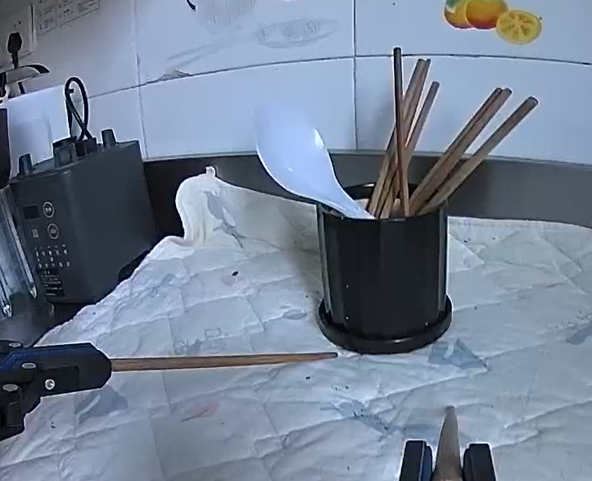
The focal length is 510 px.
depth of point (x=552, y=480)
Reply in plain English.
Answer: The estimated depth of point (x=552, y=480) from the camera is 0.226 metres.
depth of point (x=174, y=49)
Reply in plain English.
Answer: The estimated depth of point (x=174, y=49) from the camera is 0.628 metres.
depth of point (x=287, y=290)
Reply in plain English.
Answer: The estimated depth of point (x=287, y=290) from the camera is 0.490 metres.
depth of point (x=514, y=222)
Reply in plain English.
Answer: The estimated depth of point (x=514, y=222) from the camera is 0.473 metres.
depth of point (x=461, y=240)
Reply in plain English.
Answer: The estimated depth of point (x=461, y=240) from the camera is 0.501 metres.
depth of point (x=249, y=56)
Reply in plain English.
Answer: The estimated depth of point (x=249, y=56) from the camera is 0.583 metres.
